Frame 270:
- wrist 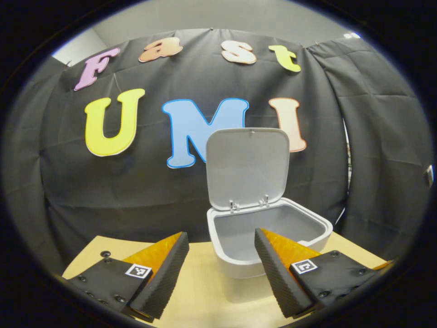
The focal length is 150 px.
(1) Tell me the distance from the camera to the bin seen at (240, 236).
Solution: I'd estimate 495 mm.
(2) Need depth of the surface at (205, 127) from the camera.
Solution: It's roughly 850 mm from the lens.
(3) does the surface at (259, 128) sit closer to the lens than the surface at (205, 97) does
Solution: Yep
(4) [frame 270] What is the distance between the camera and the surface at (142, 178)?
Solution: 806 mm from the camera.
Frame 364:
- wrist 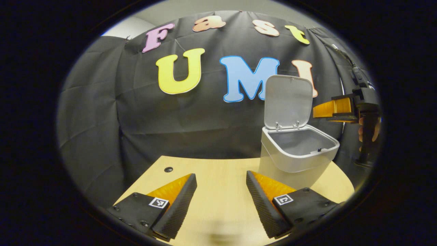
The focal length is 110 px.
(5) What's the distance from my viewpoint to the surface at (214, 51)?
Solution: About 774 mm.
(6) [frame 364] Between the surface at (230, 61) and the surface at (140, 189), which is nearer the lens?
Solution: I'd say the surface at (140, 189).
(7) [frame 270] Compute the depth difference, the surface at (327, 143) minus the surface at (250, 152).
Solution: 451 mm more distance.
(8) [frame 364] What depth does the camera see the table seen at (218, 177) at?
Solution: I'd estimate 742 mm.
